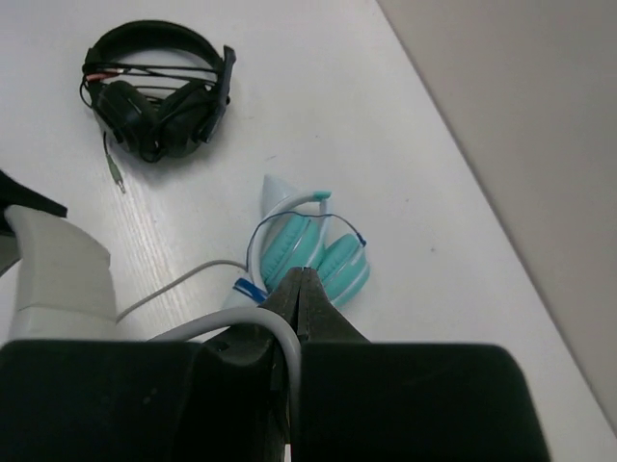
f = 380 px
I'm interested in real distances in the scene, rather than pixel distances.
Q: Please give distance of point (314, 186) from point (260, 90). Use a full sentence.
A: The segment joining point (314, 186) and point (260, 90) has a length of 6.2 inches.
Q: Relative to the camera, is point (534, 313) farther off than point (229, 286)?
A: Yes
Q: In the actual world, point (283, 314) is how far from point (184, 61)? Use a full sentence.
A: A string stretched from point (283, 314) to point (184, 61) would measure 20.1 inches.
